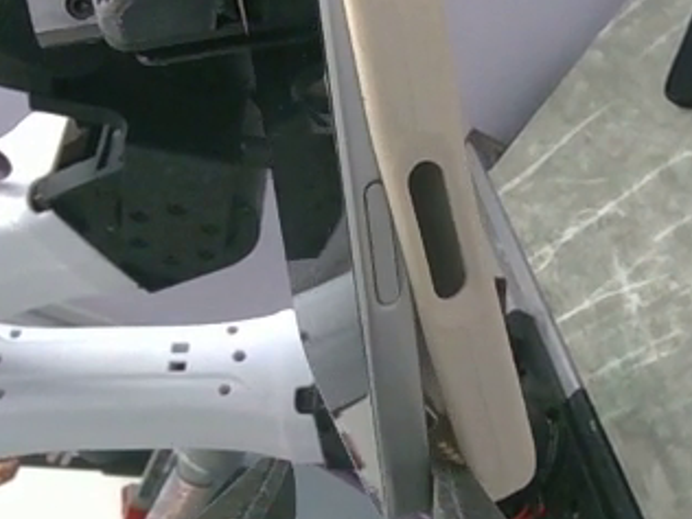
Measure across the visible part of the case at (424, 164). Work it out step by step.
True size: about 1.1 cm
Edge pixels: (379, 173), (467, 156)
Size in the image = sqrt((467 - 379)^2 + (173 - 156)^2) = 90 px
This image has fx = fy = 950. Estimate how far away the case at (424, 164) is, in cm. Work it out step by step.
Distance from the camera = focal length * true size / size in the image = 950 * 1.1 / 90 = 11.6 cm
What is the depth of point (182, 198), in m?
0.310
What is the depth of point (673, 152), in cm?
53.5
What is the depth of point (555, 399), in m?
0.536
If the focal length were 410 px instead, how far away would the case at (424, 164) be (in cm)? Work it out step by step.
Distance from the camera = focal length * true size / size in the image = 410 * 1.1 / 90 = 5.0 cm
